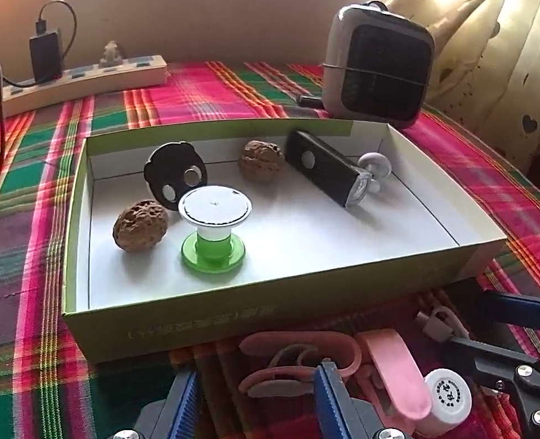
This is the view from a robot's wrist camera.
Checking: how far is the pink strap at <301, 340> from my camera right now? Measure in centimetres.
Answer: 13.7
For my depth test, please say which of the green-sided box at <257, 316> and the black disc at <176, 171> is the farther object.
Answer: black disc
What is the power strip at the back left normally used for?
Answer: Plugging in electrical devices
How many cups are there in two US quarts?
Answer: There are eight cups in two US quarts.
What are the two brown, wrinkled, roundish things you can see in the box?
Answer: They are walnuts in their shells.
please estimate depth for the pink clip at <399, 374>
Measure in centimetres.
Answer: 11.7
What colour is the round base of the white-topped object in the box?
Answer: Bright green
Estimate the extra distance from the camera to the black light at <329, 168> compared with pixel <217, 195>. Measure in centimetres.
Answer: 6.4
